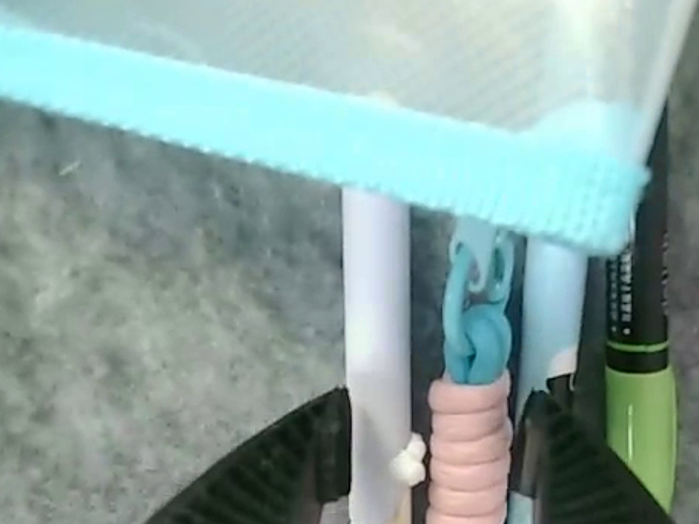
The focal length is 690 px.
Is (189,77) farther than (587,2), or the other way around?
(587,2)

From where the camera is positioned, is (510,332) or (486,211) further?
(510,332)

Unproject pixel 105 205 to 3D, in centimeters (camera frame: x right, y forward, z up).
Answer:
(-4.4, 13.3, 1.0)

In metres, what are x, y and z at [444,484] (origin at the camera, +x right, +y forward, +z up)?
(0.017, 0.119, -0.039)

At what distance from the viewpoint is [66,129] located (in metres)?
0.131

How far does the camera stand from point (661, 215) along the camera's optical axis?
0.395 feet

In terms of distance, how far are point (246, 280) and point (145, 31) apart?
0.153 ft

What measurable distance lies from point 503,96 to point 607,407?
0.202 ft

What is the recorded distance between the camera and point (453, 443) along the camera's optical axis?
0.117m

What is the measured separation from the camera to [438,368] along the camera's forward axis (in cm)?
13.3

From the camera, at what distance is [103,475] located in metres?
0.139

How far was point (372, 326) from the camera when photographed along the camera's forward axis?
0.122 meters

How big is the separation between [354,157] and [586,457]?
0.060 m

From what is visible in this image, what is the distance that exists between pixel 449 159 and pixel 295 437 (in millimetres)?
54

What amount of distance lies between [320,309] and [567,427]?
5.1cm

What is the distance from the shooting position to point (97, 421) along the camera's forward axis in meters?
0.138

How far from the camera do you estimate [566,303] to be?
0.407 feet

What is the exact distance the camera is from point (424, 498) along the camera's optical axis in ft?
0.442

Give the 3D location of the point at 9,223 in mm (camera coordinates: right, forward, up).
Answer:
(-62, 134, 7)

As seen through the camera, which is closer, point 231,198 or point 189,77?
point 189,77

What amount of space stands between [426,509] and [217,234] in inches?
2.66
